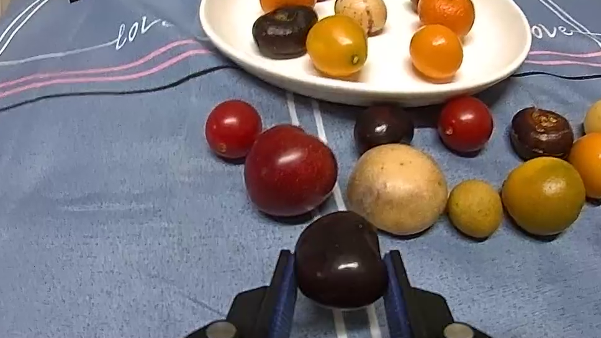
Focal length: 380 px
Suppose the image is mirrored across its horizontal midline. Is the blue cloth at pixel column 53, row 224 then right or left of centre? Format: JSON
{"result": "left"}

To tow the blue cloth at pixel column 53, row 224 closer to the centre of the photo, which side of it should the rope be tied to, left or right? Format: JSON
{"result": "right"}

